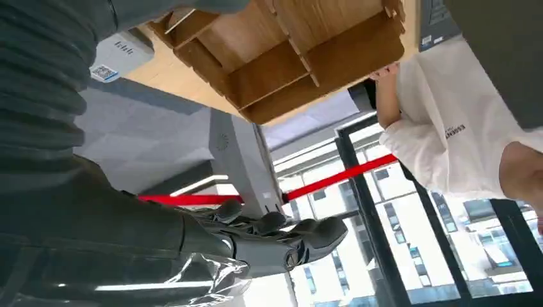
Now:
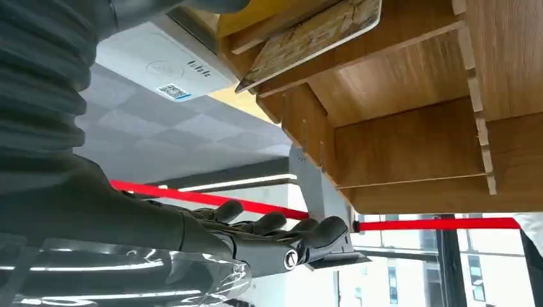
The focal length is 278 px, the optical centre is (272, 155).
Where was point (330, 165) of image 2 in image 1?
[230, 94]
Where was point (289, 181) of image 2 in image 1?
[216, 182]
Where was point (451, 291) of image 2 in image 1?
[375, 235]
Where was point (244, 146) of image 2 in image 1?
[163, 158]
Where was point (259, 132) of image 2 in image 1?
[175, 140]
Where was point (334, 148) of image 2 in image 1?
[231, 86]
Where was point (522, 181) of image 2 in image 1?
[329, 76]
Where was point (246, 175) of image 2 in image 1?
[173, 188]
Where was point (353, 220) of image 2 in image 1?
[281, 193]
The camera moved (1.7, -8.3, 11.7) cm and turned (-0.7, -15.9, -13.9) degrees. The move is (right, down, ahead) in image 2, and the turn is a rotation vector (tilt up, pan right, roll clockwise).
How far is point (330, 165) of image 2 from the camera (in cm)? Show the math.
Same point in image 1: (230, 94)
Lens distortion: small
With the camera's turn undone = (230, 94) rotated by (0.7, 15.9, 13.9) degrees = (323, 91)
Parallax in y = 91 − 165 = -74 px
Pixels from centre = 91 − 155 = -64 px
Depth = (focal length × move down − pixels from centre × move ahead) ÷ parallax = (278 × (-8.3) − (-64) × 11.7) ÷ (-74) = (-2307.4 − (-748.8)) ÷ (-74) = -1558.6 ÷ (-74) = 21.1 cm
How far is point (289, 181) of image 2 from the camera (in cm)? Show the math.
Same point in image 1: (216, 182)
Lens distortion: small
With the camera's turn undone = (216, 182) rotated by (0.7, 15.9, 13.9) degrees = (289, 173)
Parallax in y = 173 − 181 = -8 px, too small to triangulate
Depth ≈ 329.2 cm
